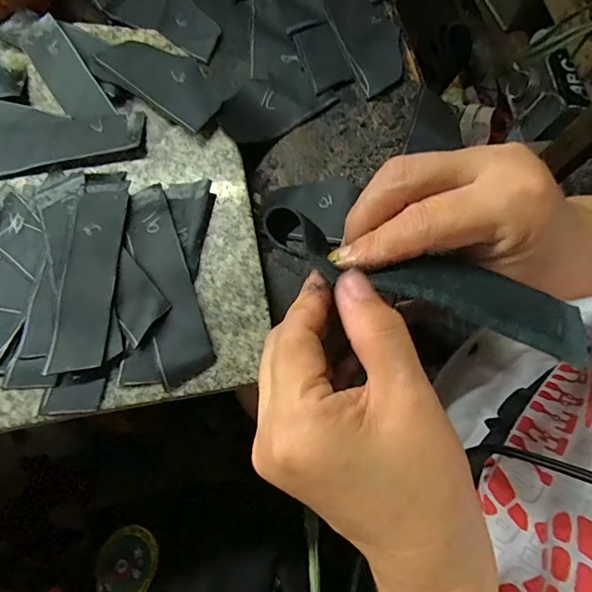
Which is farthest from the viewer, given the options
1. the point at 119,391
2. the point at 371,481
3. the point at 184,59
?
the point at 184,59

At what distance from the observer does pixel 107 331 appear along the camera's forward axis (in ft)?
0.826

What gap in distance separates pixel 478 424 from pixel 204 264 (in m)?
0.231

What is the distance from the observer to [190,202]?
0.908 feet

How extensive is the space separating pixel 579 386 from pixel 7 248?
0.358m

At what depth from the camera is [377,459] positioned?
15.1cm

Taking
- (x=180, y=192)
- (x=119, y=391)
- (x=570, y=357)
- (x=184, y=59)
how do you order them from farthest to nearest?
(x=184, y=59)
(x=180, y=192)
(x=119, y=391)
(x=570, y=357)

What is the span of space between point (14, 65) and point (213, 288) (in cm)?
21.7

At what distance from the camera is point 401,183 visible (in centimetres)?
18.5

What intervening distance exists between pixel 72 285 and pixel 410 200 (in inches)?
7.46

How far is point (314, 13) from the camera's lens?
0.335 meters

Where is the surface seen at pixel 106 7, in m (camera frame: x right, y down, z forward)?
(-0.146, -0.222, 0.346)

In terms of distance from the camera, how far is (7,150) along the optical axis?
290mm

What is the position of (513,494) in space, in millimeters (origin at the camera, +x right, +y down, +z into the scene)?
(129, 118, 265)

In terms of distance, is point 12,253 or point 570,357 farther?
point 12,253

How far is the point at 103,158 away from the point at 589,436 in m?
0.325

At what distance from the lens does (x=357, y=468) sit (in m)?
0.149

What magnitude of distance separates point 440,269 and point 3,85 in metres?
0.306

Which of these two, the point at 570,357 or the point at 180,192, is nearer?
the point at 570,357

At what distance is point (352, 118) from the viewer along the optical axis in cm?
31.7

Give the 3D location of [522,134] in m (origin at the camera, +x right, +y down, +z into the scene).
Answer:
(0.439, -0.312, 0.867)

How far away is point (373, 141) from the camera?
0.313 metres
